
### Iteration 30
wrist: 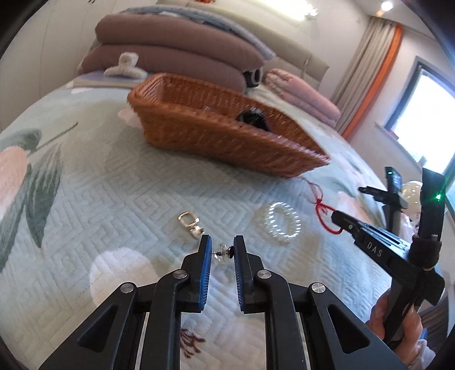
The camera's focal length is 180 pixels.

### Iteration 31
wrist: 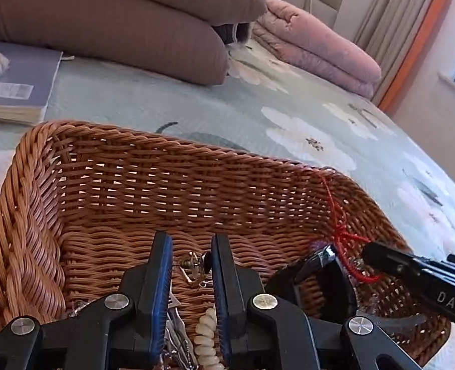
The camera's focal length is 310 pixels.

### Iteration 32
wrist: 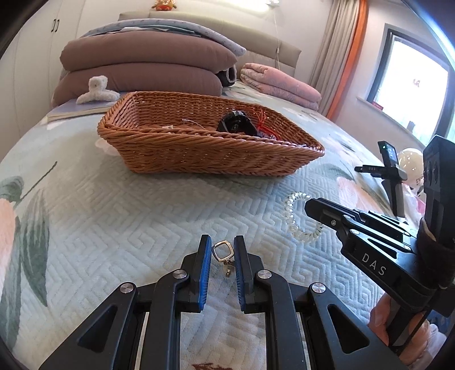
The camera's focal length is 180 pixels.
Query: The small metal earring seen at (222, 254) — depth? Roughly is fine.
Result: That's 14 centimeters.
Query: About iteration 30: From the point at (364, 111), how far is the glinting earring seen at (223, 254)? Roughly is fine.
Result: Close to 228 centimeters.
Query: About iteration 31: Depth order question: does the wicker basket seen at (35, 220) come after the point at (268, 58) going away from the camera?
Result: Nope.
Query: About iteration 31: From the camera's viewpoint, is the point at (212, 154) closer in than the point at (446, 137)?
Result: Yep.
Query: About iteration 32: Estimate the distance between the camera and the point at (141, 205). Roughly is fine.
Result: It's 15 centimeters away.
